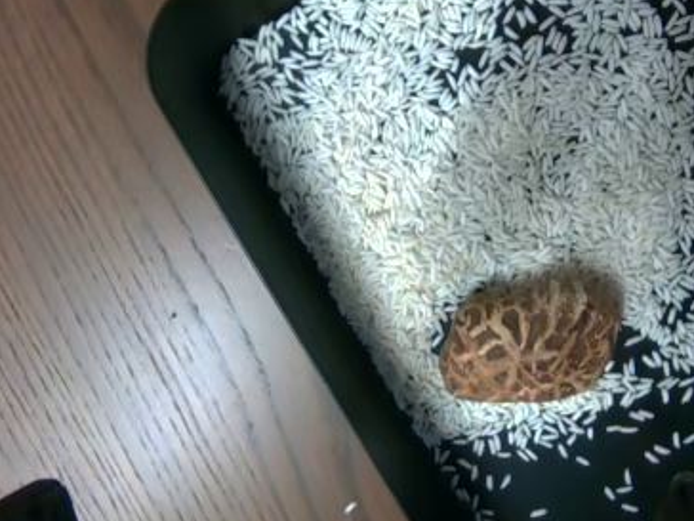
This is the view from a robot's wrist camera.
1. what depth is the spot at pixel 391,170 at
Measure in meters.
Around 0.223 m.
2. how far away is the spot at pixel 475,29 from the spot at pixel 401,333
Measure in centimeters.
Around 11.0 cm.
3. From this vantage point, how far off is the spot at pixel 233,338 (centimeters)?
Around 24.2 cm.
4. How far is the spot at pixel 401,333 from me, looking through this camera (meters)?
Around 0.232 m.
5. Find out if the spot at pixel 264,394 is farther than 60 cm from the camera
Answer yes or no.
No.
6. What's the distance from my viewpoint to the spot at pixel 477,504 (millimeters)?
Around 240 mm.
